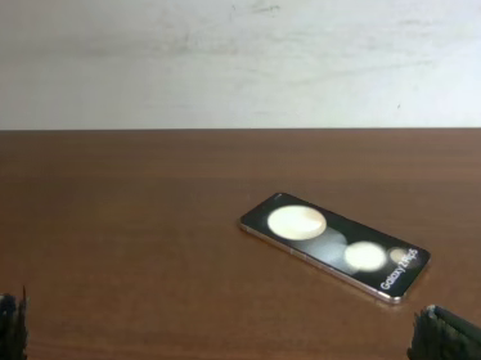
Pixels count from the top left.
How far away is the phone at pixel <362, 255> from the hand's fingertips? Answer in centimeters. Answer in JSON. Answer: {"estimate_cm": 29.6}
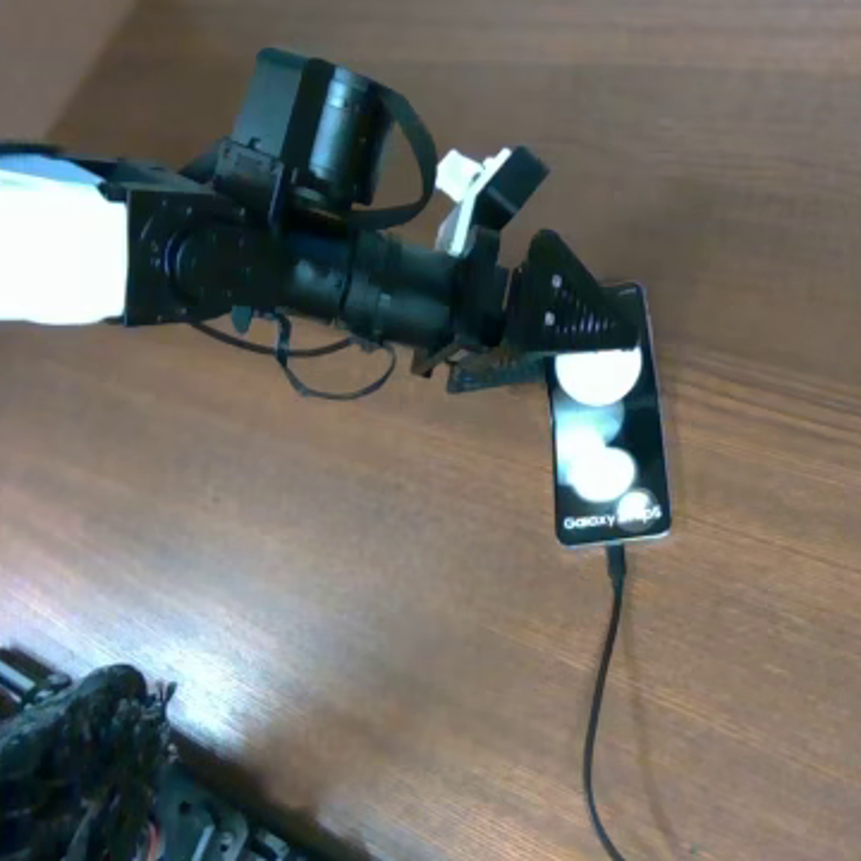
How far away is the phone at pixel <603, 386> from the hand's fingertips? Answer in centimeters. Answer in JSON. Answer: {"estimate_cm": 39.6}
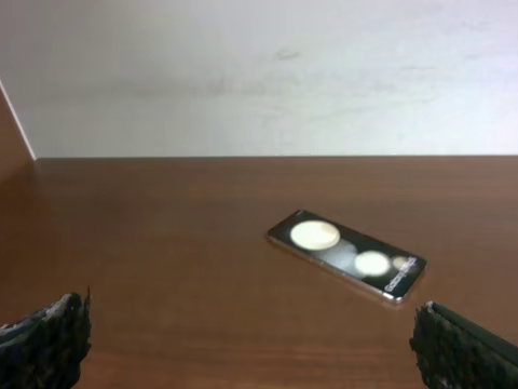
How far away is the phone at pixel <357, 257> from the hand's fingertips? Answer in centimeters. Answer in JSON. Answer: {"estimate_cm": 29.8}
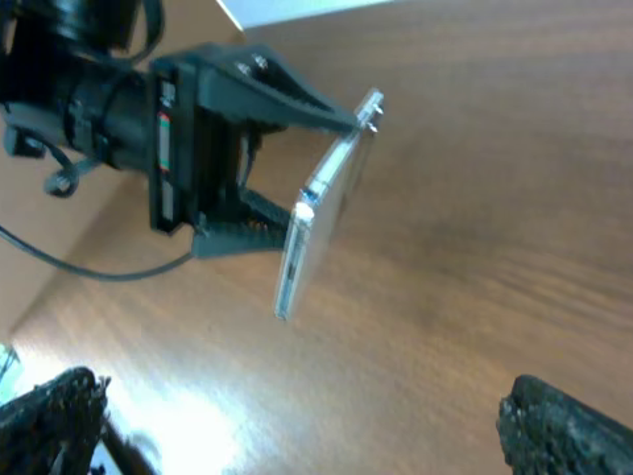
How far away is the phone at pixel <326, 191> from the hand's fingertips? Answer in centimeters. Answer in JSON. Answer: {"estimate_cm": 9.7}
